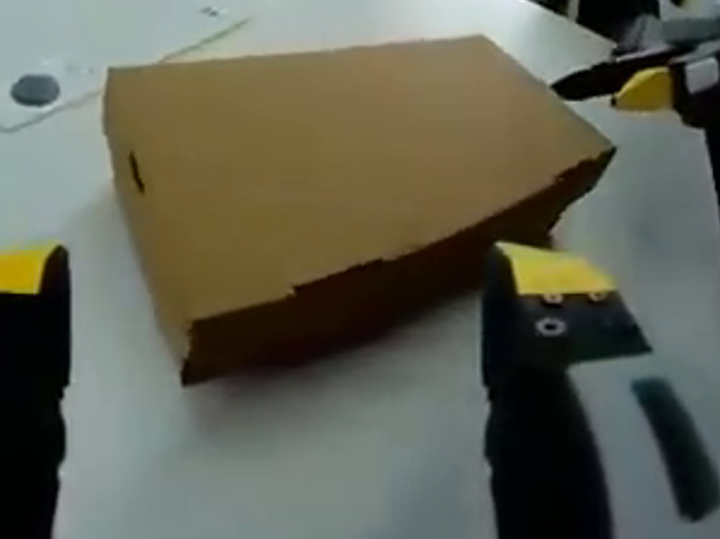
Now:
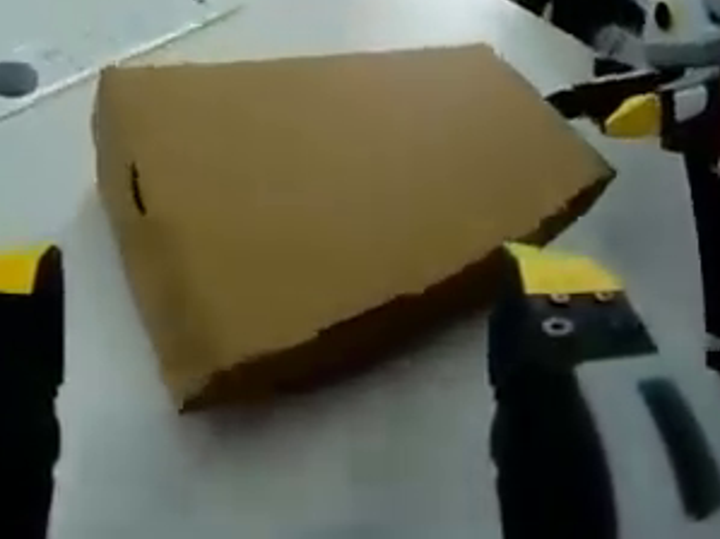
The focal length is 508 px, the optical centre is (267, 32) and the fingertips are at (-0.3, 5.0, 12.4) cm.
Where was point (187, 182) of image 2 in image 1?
[182, 162]
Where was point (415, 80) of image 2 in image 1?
[408, 69]
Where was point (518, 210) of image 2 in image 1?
[515, 183]
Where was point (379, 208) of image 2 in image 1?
[367, 180]
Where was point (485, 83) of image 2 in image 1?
[479, 69]
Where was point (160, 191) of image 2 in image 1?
[160, 176]
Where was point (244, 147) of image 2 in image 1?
[237, 132]
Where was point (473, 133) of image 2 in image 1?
[464, 113]
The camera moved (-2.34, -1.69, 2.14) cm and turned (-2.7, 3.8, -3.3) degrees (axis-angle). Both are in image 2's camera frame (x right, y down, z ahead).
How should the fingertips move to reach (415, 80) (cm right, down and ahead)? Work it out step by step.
Same point in image 1: (408, 69)
Lens distortion: small
Without the rotation = (408, 69) rotated by (2.7, -3.8, 3.3) degrees = (370, 52)
Shift in x = 370 - 415 = -45 px
Pixels from centre = 370 - 267 = 103 px
Depth = (focal length * move right - pixels from centre * move ahead) / shift = (508 * (-2.34) - 103 * 2.14) / (-45) = (-1188.72 - 220.42) / (-45) = -1409.14 / (-45) = 31.3 cm
Right of the camera ~ 9.4 cm
Down from the camera ~ 3.1 cm
Offset = (right, down, depth) - fingertips = (9.4, 3.1, 31.3) - (-0.3, 5.0, 12.4) = (9.7, -1.9, 18.9) cm
Is that point where the fingertips would close? no
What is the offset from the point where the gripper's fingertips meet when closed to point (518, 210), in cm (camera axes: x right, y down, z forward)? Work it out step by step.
Same point in image 1: (515, 183)
Lens distortion: too large to triangulate
Estimated depth ~ 23.7 cm
Right of the camera ~ 13.5 cm
Down from the camera ~ 9.6 cm
Offset = (right, down, depth) - fingertips = (13.5, 9.6, 23.7) - (-0.3, 5.0, 12.4) = (13.8, 4.6, 11.3) cm
Is that point where the fingertips would close? no
